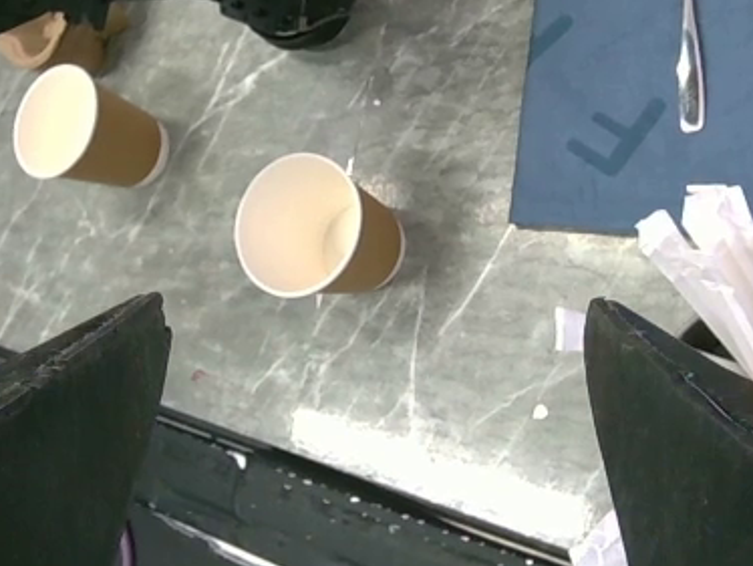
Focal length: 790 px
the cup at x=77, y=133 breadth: 73 millimetres
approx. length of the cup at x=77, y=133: 111 millimetres
